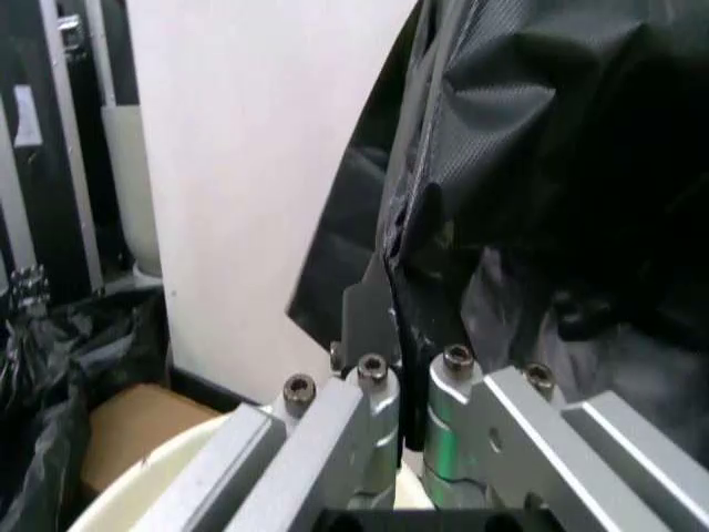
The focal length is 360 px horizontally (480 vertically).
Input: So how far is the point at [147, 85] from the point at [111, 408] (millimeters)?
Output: 466 millimeters
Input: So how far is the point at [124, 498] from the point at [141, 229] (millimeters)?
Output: 930 millimeters
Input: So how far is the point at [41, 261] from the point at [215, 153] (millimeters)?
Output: 648 millimeters
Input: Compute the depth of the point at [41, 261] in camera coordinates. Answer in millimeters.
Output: 929 millimeters
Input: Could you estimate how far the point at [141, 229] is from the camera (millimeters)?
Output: 1058 millimeters
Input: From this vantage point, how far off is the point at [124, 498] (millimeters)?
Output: 271 millimeters
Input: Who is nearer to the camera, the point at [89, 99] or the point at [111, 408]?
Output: the point at [111, 408]
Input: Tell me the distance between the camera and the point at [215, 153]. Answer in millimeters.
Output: 639 millimeters
